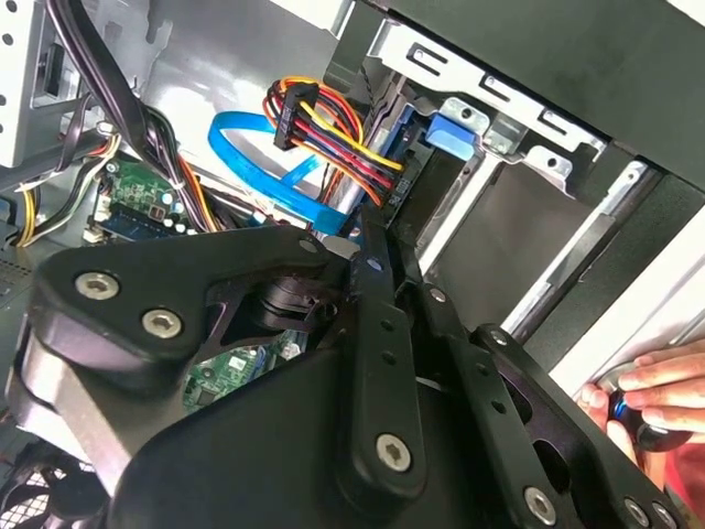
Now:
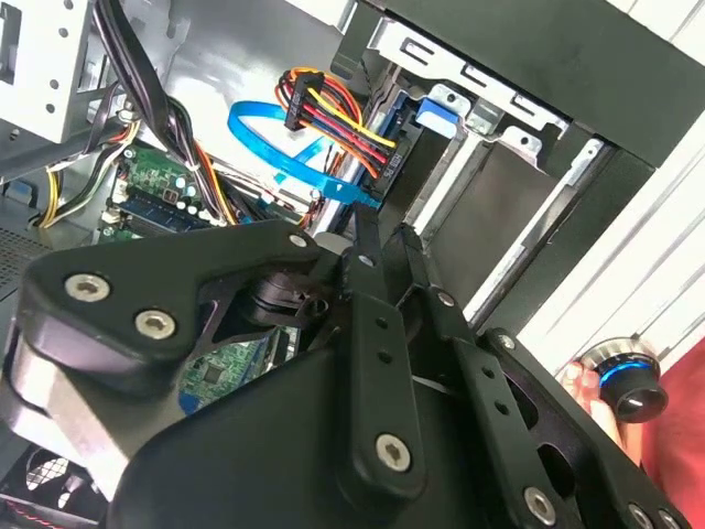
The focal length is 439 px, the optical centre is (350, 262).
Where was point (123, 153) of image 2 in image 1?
[106, 167]
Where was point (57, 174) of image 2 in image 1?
[33, 191]
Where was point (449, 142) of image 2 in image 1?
[464, 164]
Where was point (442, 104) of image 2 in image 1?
[456, 120]
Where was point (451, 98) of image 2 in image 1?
[466, 114]
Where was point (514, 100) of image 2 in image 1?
[543, 117]
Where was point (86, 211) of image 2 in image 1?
[67, 228]
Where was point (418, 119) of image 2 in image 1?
[428, 138]
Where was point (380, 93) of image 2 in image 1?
[383, 103]
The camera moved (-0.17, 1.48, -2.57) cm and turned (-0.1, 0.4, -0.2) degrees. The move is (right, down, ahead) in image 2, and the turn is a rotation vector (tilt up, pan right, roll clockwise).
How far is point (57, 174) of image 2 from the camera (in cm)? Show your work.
Match in image 1: (33, 191)
Lens distortion: small
Corrected for the turn = (33, 191) rotated by (0.1, -0.4, 0.2) degrees = (28, 189)
Disparity in x = 28 - 57 = -29 px
Pixels from centre = 28 - 350 = -322 px
Depth = (focal length × move right - pixels from centre × move ahead) / disparity = (439 × (-0.17) - (-322) × (-2.57)) / (-29) = (-74.63 - 827.54) / (-29) = -902.17 / (-29) = 31.1 cm
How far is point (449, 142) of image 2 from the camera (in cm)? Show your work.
Match in image 1: (464, 164)
Lens distortion: small
Corrected for the turn = (464, 164) rotated by (0.1, -0.4, 0.2) degrees = (461, 164)
Disparity in y = 164 - 142 = 22 px
Pixels from centre = 164 - 262 = -98 px
Depth = (focal length × move down - pixels from centre × move ahead) / disparity = (439 × 1.48 - (-98) × (-2.57)) / 22 = (649.72 - 251.86) / 22 = 397.86 / 22 = 18.1 cm
